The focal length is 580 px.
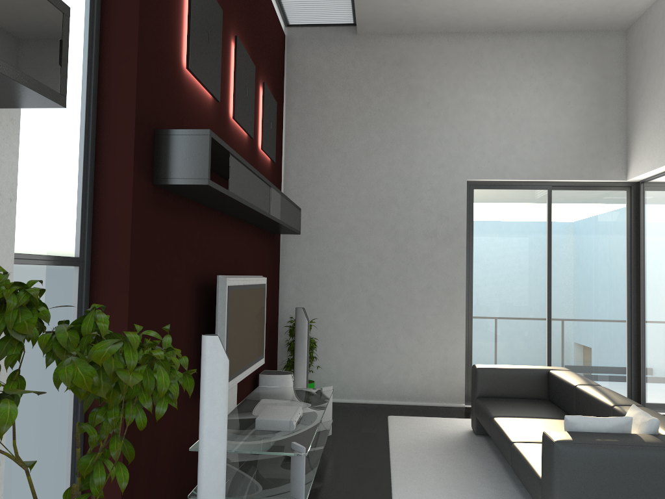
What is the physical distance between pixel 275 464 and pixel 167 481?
969mm

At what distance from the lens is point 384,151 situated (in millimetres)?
7028

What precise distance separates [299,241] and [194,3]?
379 cm

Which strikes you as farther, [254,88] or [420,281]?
[420,281]

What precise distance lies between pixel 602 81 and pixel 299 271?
4.27 meters

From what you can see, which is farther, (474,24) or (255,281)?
(474,24)

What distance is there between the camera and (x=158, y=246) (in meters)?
3.19

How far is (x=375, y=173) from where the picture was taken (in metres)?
7.02

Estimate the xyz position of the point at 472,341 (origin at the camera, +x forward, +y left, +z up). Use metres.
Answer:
(6.93, -1.68, -1.11)

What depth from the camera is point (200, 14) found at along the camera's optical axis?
145 inches

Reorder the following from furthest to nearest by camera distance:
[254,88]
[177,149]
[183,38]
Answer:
[254,88] → [183,38] → [177,149]

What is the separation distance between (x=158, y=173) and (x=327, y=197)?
4.06 meters

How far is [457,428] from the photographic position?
18.9 ft

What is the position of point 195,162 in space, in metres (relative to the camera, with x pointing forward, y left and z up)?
(3.09, 0.73, 0.46)

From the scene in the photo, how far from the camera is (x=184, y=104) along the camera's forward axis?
357 cm

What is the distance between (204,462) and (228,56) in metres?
3.05

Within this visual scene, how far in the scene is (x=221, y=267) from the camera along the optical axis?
4.48 m

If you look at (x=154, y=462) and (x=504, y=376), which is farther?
(x=504, y=376)

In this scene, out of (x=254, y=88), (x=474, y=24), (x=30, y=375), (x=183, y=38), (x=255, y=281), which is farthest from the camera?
(x=474, y=24)

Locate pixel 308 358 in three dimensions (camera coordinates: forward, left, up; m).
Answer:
(6.10, 0.26, -1.15)

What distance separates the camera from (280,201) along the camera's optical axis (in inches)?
210

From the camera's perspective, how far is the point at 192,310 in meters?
3.80

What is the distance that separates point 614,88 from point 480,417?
432 centimetres
